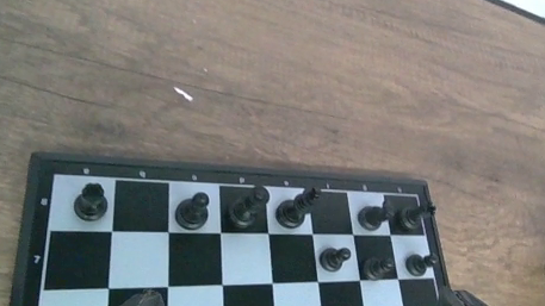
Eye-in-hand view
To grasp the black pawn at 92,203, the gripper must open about 1.7 cm.
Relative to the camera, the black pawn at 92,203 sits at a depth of 26.3 cm.
